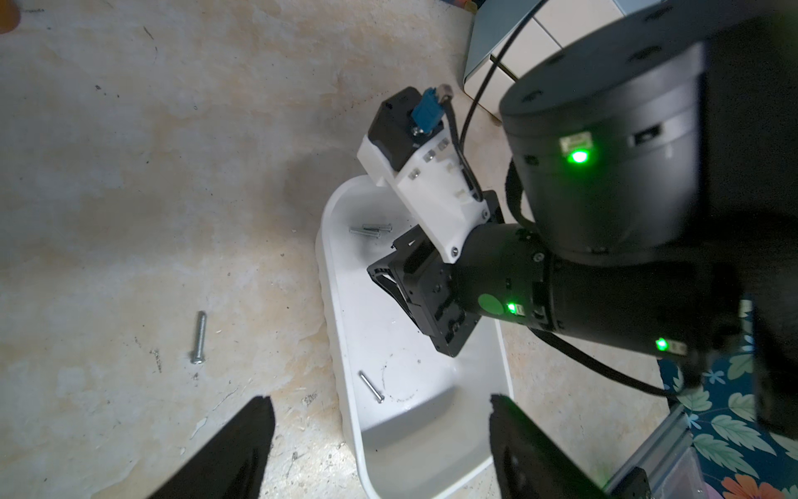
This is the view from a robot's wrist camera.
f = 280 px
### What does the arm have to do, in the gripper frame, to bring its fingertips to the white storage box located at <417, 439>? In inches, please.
The fingertips will meet the white storage box located at <417, 439> after a gripper-frame move of 1.0 in right, 7.3 in down and 3.9 in forward.

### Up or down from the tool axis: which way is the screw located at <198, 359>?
To aim directly at the screw located at <198, 359>, the end effector must shift, in its own frame, down.

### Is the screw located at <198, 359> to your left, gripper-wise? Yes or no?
yes

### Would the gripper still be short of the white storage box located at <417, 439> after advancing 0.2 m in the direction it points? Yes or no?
no

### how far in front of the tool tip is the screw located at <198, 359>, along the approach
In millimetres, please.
Only counting the approach direction, the screw located at <198, 359> is forward of the fingertip plane by 87 mm.

